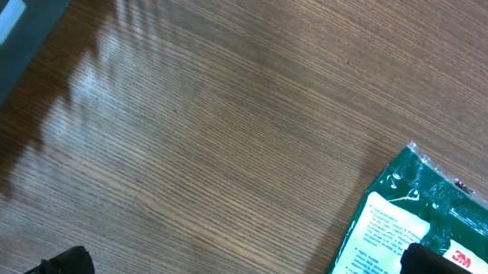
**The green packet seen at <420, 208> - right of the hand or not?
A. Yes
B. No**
A.

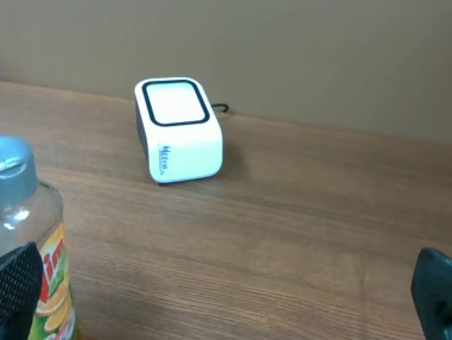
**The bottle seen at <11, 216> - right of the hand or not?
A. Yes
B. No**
B.

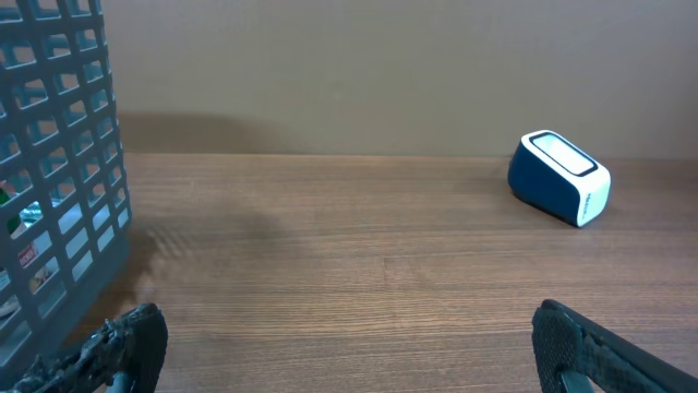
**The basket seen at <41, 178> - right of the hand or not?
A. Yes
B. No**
B.

